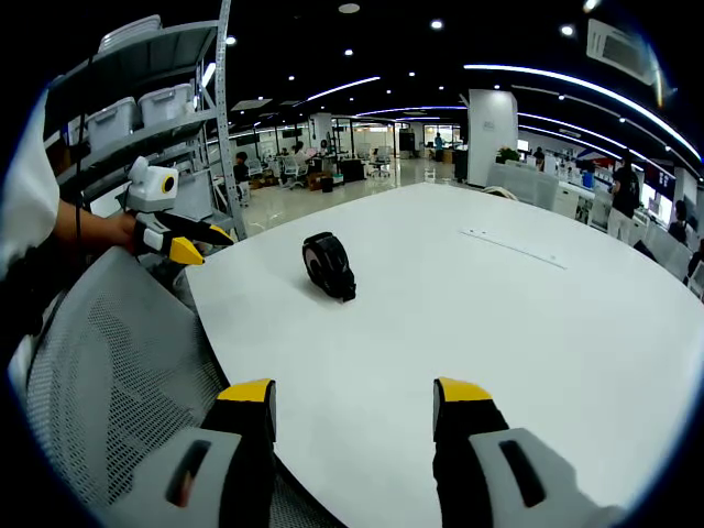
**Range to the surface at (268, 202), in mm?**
approx. 3901 mm

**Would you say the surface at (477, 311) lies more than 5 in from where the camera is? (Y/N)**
Y

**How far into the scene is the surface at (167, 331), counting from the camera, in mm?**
approx. 227 mm

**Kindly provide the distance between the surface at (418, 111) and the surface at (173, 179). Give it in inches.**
approx. 249.7 in

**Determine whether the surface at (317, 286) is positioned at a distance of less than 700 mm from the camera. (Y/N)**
Y

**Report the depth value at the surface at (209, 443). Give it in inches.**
approx. 1.9 in

